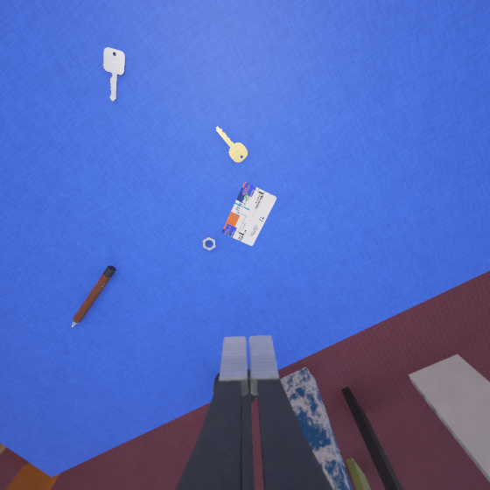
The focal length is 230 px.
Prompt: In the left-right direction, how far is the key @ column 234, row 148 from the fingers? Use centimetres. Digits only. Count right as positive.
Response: -1.2

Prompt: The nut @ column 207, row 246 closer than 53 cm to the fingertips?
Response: yes

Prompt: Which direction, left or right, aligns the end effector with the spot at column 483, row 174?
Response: right

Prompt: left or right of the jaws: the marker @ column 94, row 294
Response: left

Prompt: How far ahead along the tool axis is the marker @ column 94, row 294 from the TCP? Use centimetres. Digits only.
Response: 26.0

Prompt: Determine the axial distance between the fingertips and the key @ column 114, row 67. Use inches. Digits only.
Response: 10.6

